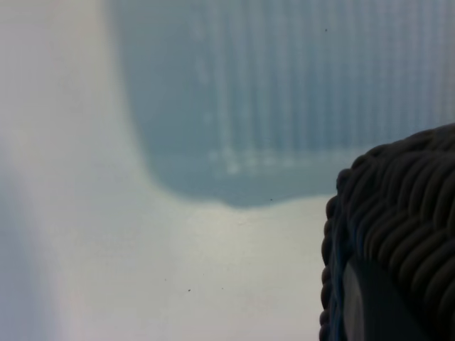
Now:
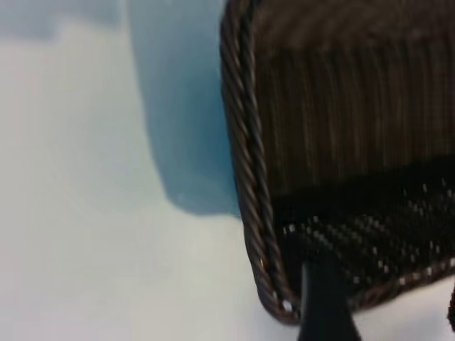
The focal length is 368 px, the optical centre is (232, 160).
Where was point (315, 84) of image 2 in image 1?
out of view
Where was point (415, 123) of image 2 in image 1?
out of view
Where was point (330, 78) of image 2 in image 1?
out of view
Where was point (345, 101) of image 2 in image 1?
out of view
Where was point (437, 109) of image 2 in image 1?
out of view
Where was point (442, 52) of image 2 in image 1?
out of view
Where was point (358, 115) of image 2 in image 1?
out of view
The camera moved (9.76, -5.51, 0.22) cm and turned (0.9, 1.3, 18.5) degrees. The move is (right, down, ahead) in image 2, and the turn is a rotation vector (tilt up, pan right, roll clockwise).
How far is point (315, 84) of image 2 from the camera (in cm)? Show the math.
Match in image 1: out of view, so can't triangulate
Estimated depth ≈ 32.5 cm
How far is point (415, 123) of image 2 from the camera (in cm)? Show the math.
Match in image 1: out of view, so can't triangulate
Estimated depth ≈ 37.5 cm
